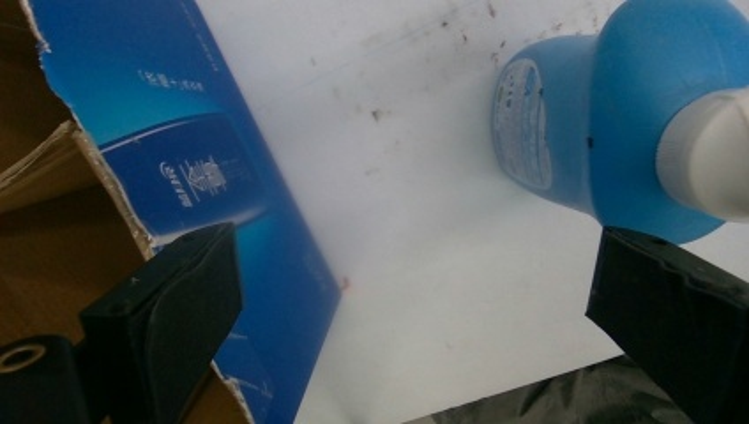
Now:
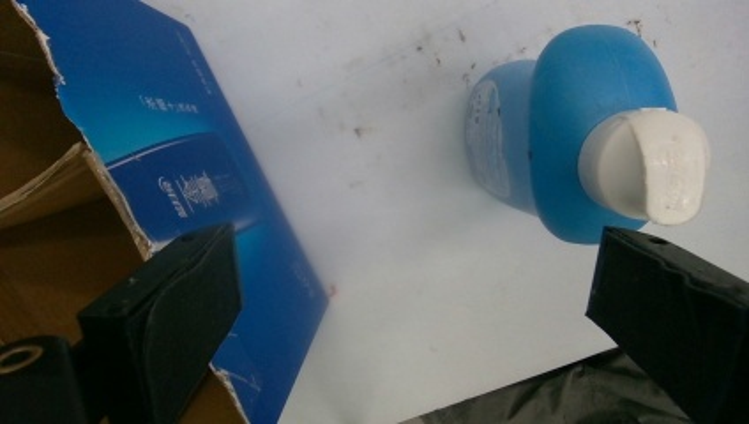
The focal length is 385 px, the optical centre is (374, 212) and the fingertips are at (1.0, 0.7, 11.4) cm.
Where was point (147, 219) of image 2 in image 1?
[147, 210]
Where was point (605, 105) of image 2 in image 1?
[693, 83]
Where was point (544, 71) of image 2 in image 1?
[612, 44]
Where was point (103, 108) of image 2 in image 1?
[97, 83]
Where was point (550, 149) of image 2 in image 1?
[619, 135]
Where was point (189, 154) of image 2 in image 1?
[194, 137]
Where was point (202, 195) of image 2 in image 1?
[208, 182]
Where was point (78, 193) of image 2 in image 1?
[74, 177]
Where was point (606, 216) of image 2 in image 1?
[687, 215]
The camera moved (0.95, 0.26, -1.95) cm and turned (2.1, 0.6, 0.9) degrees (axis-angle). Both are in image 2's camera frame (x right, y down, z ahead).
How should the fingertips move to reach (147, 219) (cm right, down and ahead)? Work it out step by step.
Same point in image 1: (147, 210)
Lens distortion: small
Corrected for the turn = (147, 210) rotated by (-2.1, -0.6, -0.9) degrees = (141, 228)
Disparity in y = 228 - 219 = 9 px, too small to triangulate
Depth by eye ≈ 16.0 cm
Right of the camera = (x - centre x) × depth / focal length = (147 - 374) × 16.0 / 385 = -9.4 cm
Down from the camera = (y - centre y) × depth / focal length = (219 - 212) × 16.0 / 385 = 0.3 cm
Offset = (right, down, depth) - fingertips = (-9.4, 0.3, 16.0) - (1.0, 0.7, 11.4) = (-10.4, -0.4, 4.6) cm
Is that point where the fingertips would close? no
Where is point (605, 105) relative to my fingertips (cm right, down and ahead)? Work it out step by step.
Same point in image 1: (693, 83)
Lens distortion: small
Corrected for the turn = (693, 83) rotated by (-2.1, -0.6, -0.9) degrees = (681, 95)
Disparity in x = 681 - 605 = 76 px
Pixels from centre = 681 - 374 = 307 px
Depth = (focal length × move right - pixels from centre × move ahead) / disparity = (385 × 0.95 - 307 × (-1.95)) / 76 = (365.75 - (-598.65)) / 76 = 964.4 / 76 = 12.7 cm
Right of the camera = (x - centre x) × depth / focal length = (605 - 374) × 12.7 / 385 = 7.6 cm
Down from the camera = (y - centre y) × depth / focal length = (105 - 212) × 12.7 / 385 = -3.5 cm
Offset = (right, down, depth) - fingertips = (7.6, -3.5, 12.7) - (1.0, 0.7, 11.4) = (6.6, -4.2, 1.3) cm
Is that point where the fingertips would close? no
